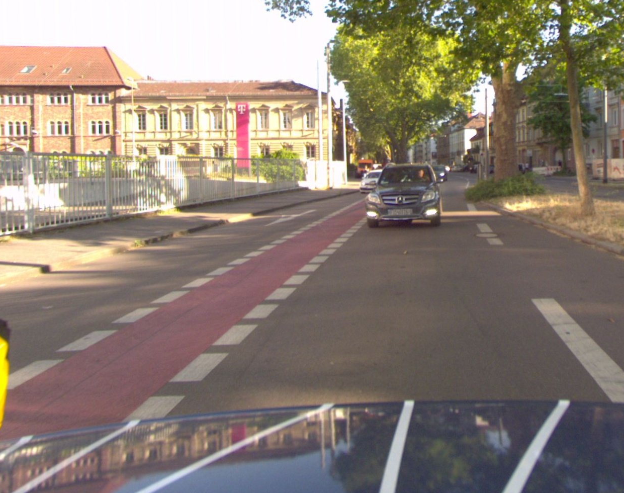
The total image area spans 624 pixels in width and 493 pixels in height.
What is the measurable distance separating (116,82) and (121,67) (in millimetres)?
5442

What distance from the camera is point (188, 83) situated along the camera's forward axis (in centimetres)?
6097

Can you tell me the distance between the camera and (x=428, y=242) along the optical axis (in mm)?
9587

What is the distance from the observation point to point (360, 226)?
42.2 feet

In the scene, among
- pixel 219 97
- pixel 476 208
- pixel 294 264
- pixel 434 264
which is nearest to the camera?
pixel 434 264

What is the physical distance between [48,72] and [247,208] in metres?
52.9

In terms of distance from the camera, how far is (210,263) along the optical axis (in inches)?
362

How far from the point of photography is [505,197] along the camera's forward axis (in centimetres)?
1627

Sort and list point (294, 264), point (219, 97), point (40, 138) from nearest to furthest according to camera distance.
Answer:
point (294, 264) → point (219, 97) → point (40, 138)

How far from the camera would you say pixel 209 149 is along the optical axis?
57.7 meters

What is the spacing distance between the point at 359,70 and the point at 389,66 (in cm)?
3504

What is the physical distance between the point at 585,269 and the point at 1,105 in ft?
225

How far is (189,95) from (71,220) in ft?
146

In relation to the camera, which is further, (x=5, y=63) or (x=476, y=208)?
(x=5, y=63)

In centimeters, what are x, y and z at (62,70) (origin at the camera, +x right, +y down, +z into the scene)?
(-2921, -2156, 6014)

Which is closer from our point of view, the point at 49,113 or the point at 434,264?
the point at 434,264

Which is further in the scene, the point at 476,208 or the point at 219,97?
the point at 219,97

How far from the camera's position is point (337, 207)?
1965 cm

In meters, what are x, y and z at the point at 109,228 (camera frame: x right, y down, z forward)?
(-5.34, -0.61, 14.21)

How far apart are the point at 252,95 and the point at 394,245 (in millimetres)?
50073

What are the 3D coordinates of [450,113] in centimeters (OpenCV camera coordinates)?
(1916, -1807, 5899)

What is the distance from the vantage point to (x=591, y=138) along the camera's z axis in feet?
163

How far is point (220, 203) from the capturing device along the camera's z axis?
2050 cm
